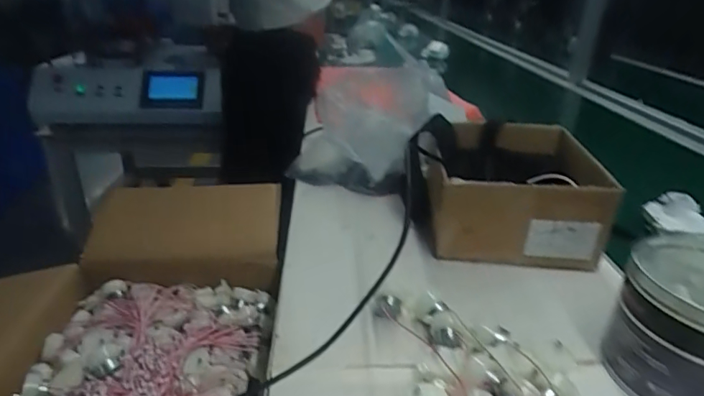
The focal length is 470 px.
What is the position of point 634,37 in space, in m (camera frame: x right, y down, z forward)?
(0.868, -0.492, 1.440)

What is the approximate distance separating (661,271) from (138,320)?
558mm

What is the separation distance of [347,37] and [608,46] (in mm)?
1004

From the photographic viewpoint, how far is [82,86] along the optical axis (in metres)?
1.319

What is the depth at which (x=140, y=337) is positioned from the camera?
523 mm

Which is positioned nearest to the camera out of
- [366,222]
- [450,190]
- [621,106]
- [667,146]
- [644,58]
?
[450,190]

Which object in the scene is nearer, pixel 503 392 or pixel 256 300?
pixel 503 392

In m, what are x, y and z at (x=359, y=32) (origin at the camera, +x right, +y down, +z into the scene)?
(0.031, -0.677, 1.915)

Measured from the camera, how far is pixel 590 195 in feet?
1.586

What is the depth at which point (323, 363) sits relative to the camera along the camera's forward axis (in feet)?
1.309

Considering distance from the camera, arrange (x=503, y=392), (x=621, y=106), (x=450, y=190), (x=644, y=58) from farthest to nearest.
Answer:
(x=644, y=58), (x=621, y=106), (x=450, y=190), (x=503, y=392)

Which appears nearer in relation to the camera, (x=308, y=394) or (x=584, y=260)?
(x=308, y=394)

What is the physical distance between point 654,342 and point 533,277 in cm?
17.2

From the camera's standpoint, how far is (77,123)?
1422 millimetres

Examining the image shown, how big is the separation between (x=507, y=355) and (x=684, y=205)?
1.306 feet

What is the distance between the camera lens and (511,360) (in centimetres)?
37.7

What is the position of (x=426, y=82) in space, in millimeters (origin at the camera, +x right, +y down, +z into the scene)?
(111, -173, 699)

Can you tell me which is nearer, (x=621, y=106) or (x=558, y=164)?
(x=558, y=164)

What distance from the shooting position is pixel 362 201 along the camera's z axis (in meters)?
0.678

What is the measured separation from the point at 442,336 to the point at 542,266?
198 mm

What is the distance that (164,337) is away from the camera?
0.537m

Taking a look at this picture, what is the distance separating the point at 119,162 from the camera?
208.1cm

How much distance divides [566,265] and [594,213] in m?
0.068
